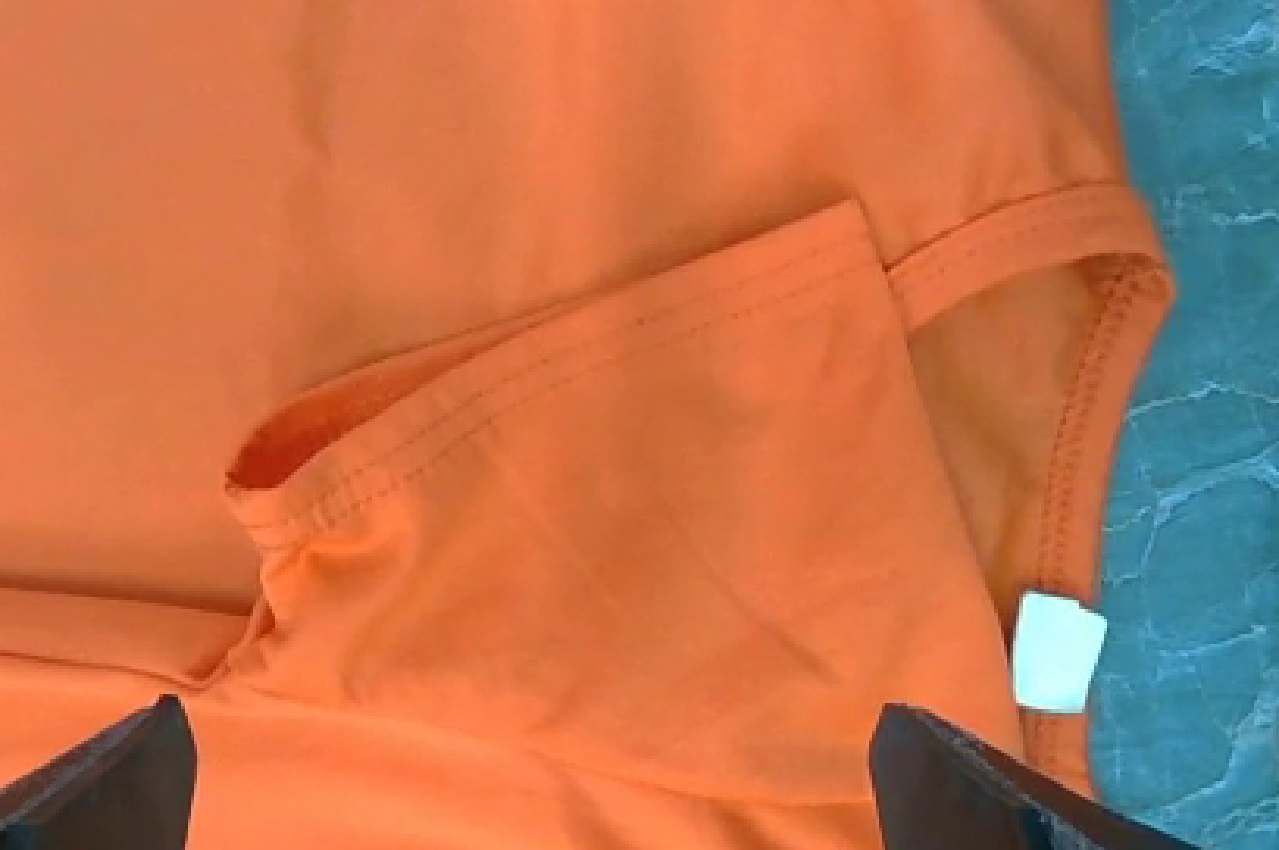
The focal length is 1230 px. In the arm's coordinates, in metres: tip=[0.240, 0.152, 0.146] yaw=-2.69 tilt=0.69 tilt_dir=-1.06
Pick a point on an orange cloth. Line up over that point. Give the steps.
Orange cloth: at (492, 304)
Going straight down, the gripper lands at: (561, 559)
Gap right in the picture ≈ -0.015 m
Gap up in the picture ≈ 0.056 m
Picture right, in the arm's axes = (cos(yaw), sin(yaw)) = (cos(-2.69), sin(-2.69)) = (-0.900, -0.436)
Picture up, in the arm's axes = (-sin(yaw), cos(yaw)) = (0.436, -0.900)
Move = gap right × picture right + gap up × picture up = -0.015 × (-0.900, -0.436) + 0.056 × (0.436, -0.900) = (0.038, -0.044) m
Target = tip + move = (0.240, 0.152) + (0.038, -0.044) = (0.278, 0.108) m
Distance to move = √(0.038² + (-0.044)²) = 0.058 m
Lined up already (within 0.02 m)? 0.058 ≥ 0.02, so no
